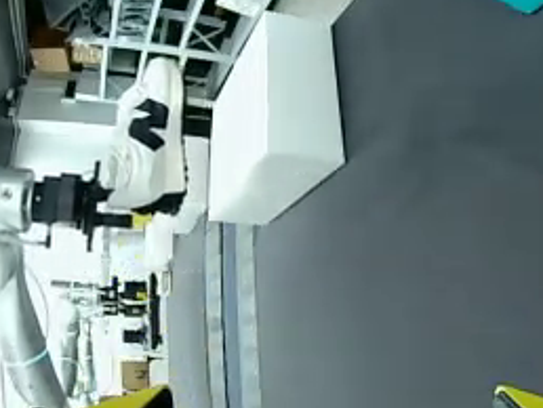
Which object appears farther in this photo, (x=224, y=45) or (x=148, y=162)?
(x=224, y=45)

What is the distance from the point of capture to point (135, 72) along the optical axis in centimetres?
476.2

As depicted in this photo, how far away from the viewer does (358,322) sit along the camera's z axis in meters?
0.647

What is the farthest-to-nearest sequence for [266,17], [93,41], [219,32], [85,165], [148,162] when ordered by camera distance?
[85,165] > [219,32] > [93,41] > [266,17] > [148,162]

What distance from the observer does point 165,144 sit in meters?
0.667

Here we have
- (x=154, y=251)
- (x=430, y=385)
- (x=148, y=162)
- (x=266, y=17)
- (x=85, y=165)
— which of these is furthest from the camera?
(x=85, y=165)

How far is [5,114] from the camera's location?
460.3 cm

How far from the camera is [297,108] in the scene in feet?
2.392

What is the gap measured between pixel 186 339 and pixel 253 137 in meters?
1.515

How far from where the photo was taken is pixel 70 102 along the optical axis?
15.691ft

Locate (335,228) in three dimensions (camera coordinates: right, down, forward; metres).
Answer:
(0.108, 0.041, 0.740)

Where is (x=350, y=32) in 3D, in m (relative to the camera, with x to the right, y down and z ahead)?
(0.135, -0.314, 0.754)

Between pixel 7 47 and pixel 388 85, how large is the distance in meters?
4.972

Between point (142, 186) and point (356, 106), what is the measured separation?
0.366 meters

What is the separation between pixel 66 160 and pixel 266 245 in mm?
4372

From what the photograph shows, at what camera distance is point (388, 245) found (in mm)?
595

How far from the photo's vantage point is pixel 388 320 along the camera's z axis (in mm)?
577

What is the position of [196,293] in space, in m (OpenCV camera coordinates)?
(-0.323, 0.374, 1.836)

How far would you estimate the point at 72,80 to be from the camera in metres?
4.836

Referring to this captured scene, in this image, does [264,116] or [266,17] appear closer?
[264,116]

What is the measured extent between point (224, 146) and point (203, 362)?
106.0cm

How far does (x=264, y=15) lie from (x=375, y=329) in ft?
1.925
